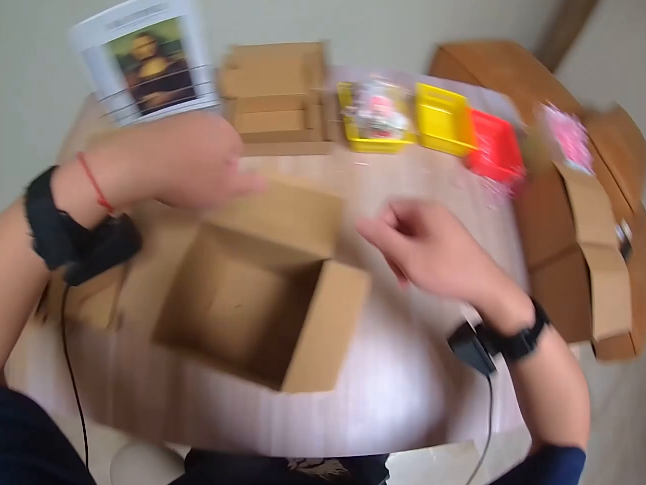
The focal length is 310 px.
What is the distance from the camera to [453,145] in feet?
1.868

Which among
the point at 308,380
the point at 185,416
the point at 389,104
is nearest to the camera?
the point at 308,380

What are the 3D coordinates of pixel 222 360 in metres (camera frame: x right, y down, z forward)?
(-0.143, 0.169, 0.404)

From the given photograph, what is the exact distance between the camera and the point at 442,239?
0.243 meters

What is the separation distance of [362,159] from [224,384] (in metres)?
0.444

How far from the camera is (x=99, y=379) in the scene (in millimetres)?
374

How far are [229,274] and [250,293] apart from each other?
0.043 meters

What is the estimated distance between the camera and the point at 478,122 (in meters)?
0.598

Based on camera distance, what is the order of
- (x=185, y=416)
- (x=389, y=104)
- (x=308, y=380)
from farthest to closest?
(x=389, y=104) → (x=185, y=416) → (x=308, y=380)

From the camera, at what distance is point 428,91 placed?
1.964 feet

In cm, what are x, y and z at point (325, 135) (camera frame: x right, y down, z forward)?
(0.8, -19.5, 54.4)

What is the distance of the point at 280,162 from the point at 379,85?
8.94 inches

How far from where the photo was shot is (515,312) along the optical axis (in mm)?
217

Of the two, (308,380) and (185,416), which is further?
(185,416)

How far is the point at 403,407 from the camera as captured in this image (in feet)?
1.338

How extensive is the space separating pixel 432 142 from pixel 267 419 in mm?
582

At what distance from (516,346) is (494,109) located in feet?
2.355

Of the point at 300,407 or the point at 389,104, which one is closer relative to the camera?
the point at 300,407

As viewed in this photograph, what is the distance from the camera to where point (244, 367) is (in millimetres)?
405

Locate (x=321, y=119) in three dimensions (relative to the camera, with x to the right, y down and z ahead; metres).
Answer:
(0.002, -0.230, 0.546)

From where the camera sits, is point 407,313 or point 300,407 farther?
point 407,313

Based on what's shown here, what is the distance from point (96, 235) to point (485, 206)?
621 mm

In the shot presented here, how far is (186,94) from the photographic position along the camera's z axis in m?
0.544
